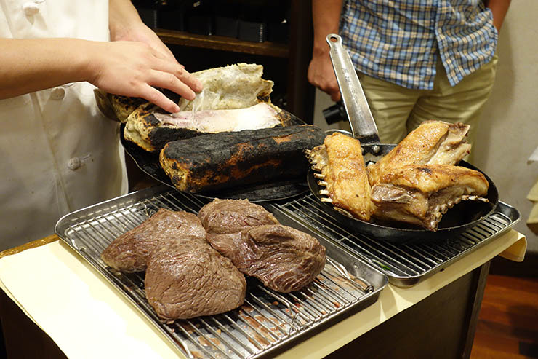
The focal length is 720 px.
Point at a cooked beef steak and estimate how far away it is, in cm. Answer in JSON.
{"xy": [272, 255], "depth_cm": 96.3}
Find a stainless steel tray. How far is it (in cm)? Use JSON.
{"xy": [400, 255], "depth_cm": 103.9}
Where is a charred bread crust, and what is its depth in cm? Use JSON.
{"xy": [166, 134], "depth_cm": 117.0}
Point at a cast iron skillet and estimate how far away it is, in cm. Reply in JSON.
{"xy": [378, 151], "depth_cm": 119.8}
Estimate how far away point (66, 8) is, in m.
1.228
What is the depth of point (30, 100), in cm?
118.5
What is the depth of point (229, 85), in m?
1.282
